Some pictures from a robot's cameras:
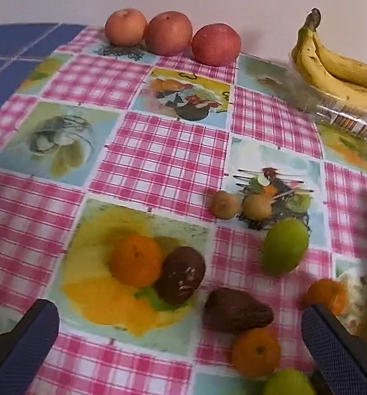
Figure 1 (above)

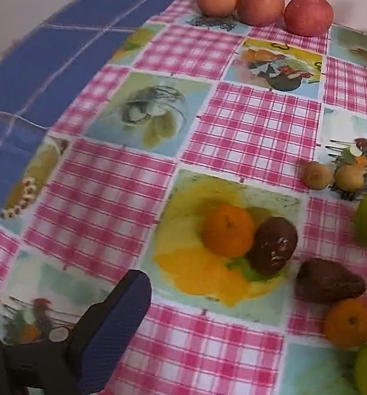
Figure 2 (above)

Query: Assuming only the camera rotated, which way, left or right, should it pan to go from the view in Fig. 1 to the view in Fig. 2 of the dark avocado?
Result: left
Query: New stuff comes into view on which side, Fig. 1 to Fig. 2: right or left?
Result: left
